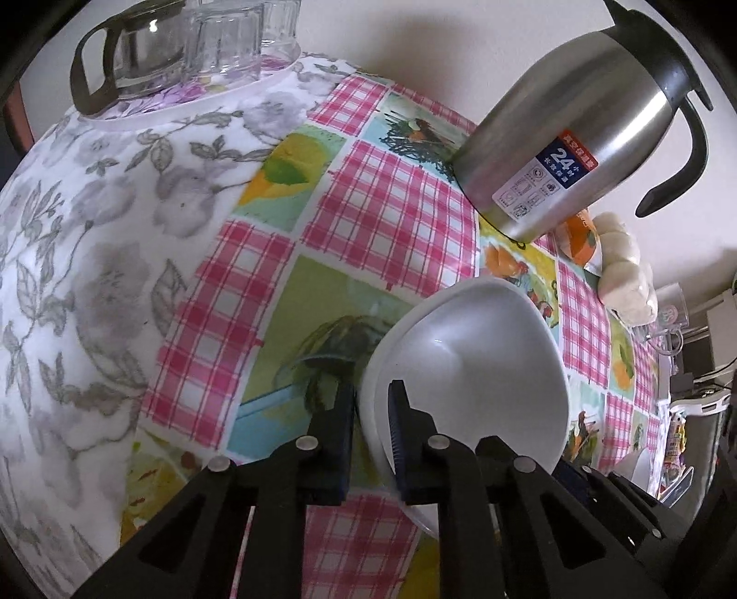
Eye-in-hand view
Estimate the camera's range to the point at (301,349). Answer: 0.145 m.
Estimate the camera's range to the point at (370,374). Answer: 0.092 m.
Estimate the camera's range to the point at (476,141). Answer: 0.204 m.
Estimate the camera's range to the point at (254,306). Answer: 0.143 m.
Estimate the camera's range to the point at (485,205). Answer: 0.223 m.
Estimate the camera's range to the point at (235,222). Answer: 0.151 m.
